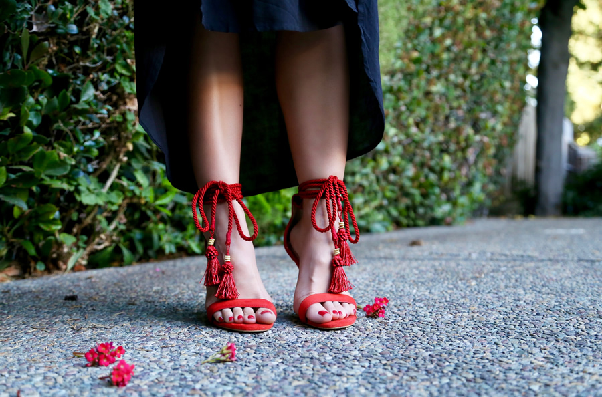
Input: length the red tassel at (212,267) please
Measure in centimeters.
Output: Somewhere around 6.1 centimeters.
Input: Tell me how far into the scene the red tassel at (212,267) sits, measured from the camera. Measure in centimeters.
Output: Somewhere near 106.9 centimeters.
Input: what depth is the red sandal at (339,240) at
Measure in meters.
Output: It's about 1.106 meters away.
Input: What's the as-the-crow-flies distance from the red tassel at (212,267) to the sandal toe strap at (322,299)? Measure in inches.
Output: That's roughly 6.7 inches.
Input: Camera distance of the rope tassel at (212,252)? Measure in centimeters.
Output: It's about 107.2 centimeters away.
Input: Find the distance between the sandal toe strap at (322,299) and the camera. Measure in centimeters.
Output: About 106.7 centimeters.
